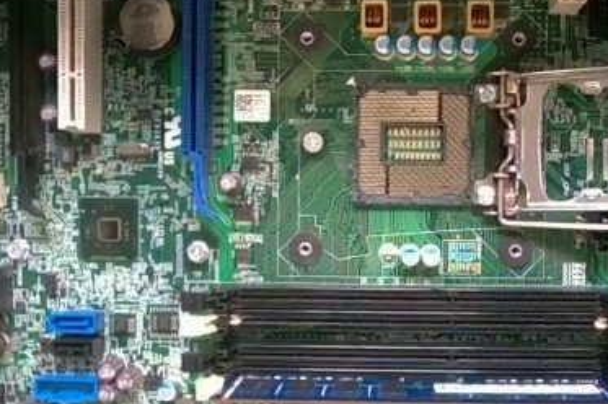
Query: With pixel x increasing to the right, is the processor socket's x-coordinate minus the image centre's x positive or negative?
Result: positive
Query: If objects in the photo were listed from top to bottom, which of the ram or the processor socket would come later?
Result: the ram
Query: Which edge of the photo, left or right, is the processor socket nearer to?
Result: right
